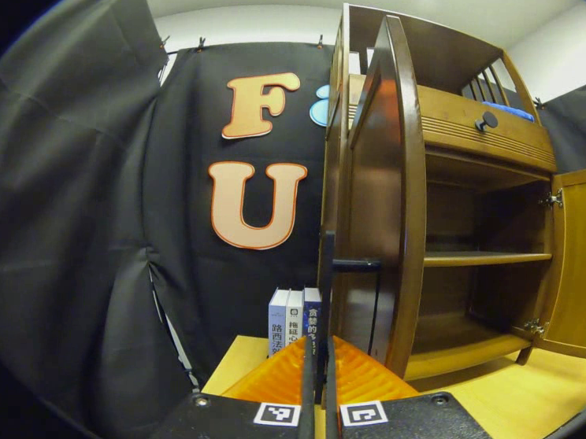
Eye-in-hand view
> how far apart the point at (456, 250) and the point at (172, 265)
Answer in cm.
About 98.8 cm apart.
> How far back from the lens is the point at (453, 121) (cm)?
Roughly 38.3 cm.
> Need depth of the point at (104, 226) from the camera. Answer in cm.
Estimated at 61.5 cm.
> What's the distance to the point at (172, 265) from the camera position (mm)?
That's 832 mm.
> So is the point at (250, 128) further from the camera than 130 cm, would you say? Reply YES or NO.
NO
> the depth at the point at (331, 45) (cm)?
Roughly 83.7 cm.
